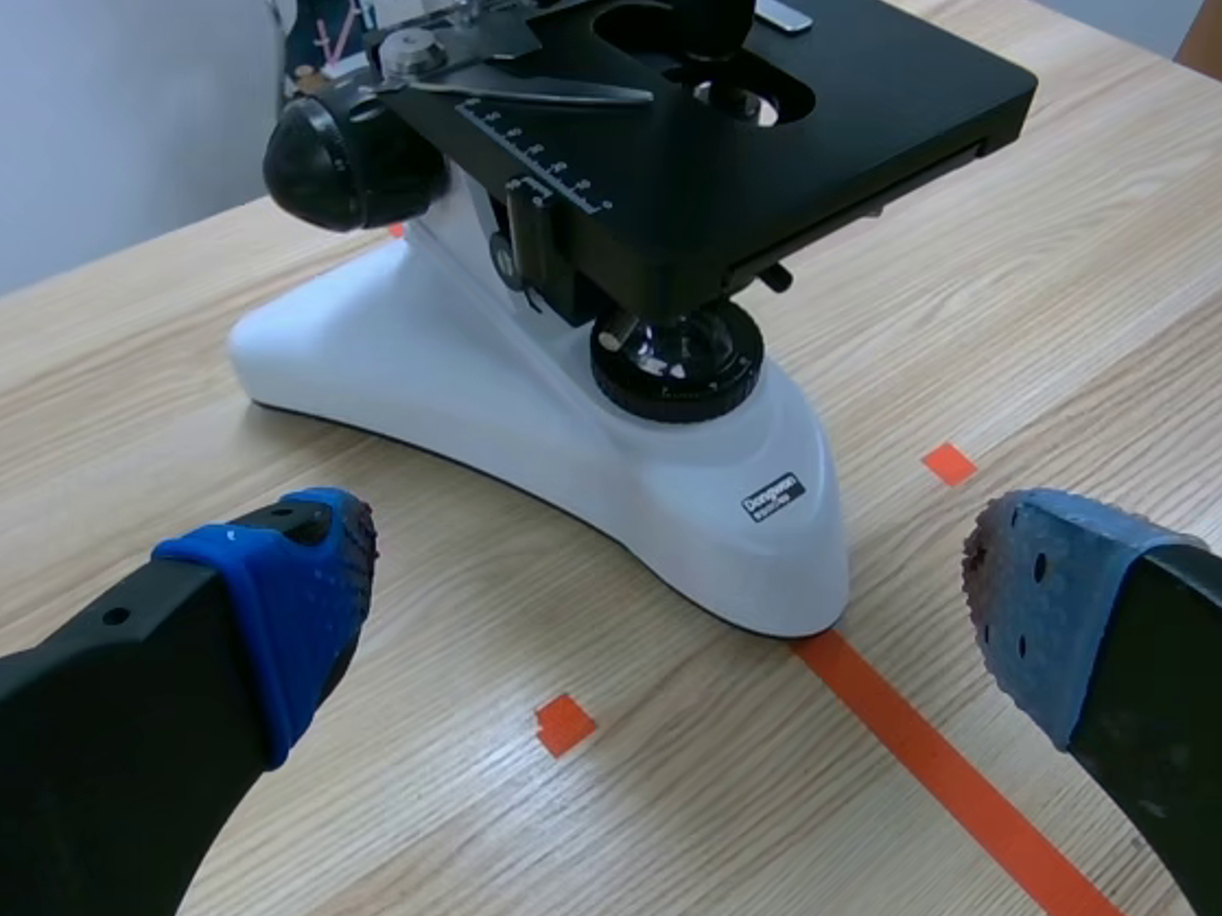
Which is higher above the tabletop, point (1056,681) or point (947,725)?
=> point (1056,681)
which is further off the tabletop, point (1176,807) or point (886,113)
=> point (1176,807)
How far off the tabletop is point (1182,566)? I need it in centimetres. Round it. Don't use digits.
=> twenty-three centimetres
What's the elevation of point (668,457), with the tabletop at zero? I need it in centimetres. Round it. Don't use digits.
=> seven centimetres
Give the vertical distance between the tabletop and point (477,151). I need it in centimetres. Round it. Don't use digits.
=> eighteen centimetres
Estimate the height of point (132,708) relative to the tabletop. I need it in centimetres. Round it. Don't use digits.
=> twenty-three centimetres
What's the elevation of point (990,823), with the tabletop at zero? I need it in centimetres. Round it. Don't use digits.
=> zero centimetres
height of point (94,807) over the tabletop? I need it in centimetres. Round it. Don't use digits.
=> twenty-three centimetres
